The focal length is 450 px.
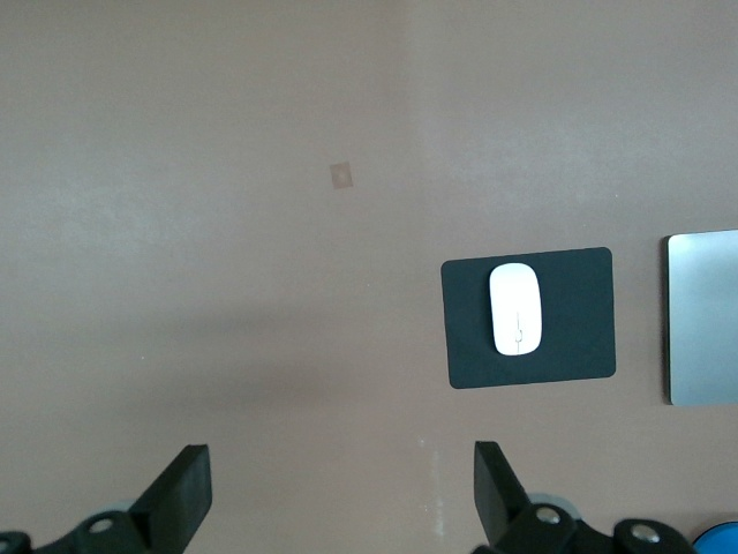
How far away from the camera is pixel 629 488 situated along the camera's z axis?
571mm

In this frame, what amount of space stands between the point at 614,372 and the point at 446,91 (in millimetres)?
400

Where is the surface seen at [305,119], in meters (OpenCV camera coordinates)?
(-0.081, -0.195, 0.534)

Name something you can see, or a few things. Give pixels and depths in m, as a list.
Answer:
- mouse (513, 311): 0.537 m

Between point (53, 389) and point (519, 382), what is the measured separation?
23.94 inches

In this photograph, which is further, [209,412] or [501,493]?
[209,412]

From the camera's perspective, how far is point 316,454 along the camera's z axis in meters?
0.58

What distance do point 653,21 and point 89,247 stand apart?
729 mm

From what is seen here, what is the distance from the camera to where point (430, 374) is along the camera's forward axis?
564mm

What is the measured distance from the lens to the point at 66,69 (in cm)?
53.9

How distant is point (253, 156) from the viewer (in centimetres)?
54.2

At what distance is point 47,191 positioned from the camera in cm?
55.7

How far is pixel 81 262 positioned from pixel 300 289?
0.28 meters

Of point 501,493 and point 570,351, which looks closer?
point 501,493

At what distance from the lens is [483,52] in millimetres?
518

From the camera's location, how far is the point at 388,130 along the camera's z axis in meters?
0.53

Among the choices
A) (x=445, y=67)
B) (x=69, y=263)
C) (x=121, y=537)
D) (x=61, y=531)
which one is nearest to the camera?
(x=121, y=537)

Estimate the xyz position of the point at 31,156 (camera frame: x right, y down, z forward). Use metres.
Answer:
(-0.426, -0.157, 0.553)
